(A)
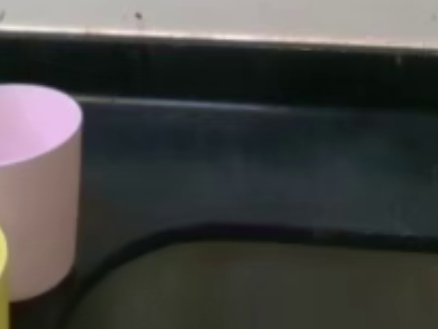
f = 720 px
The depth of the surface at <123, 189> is 42cm.
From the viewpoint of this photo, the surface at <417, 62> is 49cm away.
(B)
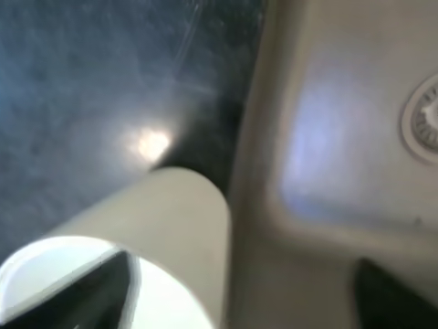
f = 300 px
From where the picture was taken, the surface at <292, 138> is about 33cm away.
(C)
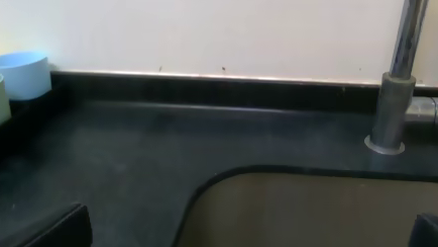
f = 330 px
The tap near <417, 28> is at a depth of 33cm.
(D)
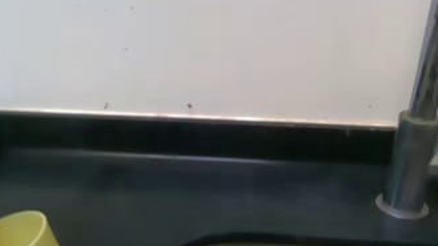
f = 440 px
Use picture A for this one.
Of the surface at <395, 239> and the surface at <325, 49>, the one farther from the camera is the surface at <325, 49>.
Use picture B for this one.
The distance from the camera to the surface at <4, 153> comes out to 18cm.
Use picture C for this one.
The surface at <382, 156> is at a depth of 39cm.
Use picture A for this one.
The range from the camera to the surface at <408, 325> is 40cm.
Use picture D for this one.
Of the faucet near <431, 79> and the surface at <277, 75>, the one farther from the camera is the surface at <277, 75>.
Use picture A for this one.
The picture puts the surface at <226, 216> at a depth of 40cm.
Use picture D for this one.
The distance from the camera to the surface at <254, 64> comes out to 48cm.
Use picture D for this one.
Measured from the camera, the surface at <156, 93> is 51cm away.
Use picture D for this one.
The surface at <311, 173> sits 48cm from the camera.
